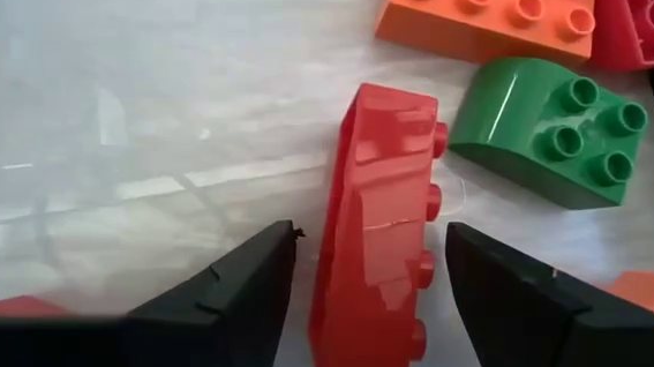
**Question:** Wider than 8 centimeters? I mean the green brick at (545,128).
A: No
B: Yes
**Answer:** A: No

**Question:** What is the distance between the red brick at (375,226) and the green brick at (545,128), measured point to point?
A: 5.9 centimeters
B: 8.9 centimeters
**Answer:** A: 5.9 centimeters

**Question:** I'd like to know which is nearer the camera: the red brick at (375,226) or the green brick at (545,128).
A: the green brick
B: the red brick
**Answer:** B: the red brick

